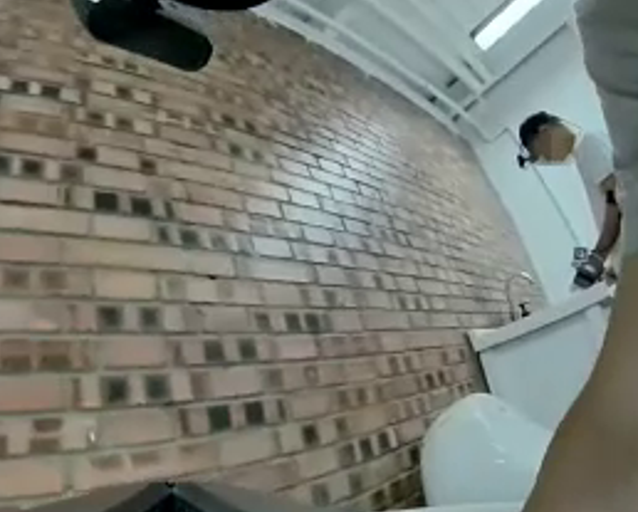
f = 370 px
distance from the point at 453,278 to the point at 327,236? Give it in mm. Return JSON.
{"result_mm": 750}
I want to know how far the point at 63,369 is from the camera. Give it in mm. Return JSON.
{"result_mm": 434}
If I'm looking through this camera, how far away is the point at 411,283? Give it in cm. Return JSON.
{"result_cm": 130.7}
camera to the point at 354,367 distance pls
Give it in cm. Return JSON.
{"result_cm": 91.3}
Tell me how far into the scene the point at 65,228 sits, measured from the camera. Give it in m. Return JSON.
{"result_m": 0.533}
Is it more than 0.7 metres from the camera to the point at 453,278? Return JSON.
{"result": true}
